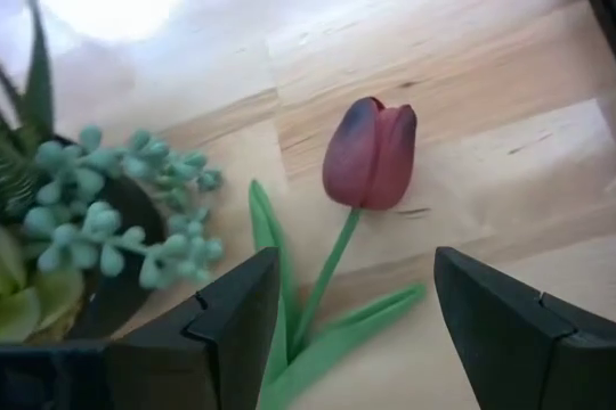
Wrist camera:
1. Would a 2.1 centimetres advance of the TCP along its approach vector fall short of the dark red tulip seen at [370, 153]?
Yes
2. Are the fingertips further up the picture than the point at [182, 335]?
Yes
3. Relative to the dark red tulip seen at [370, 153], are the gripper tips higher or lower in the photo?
Lower
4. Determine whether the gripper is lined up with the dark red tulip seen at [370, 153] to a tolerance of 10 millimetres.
No
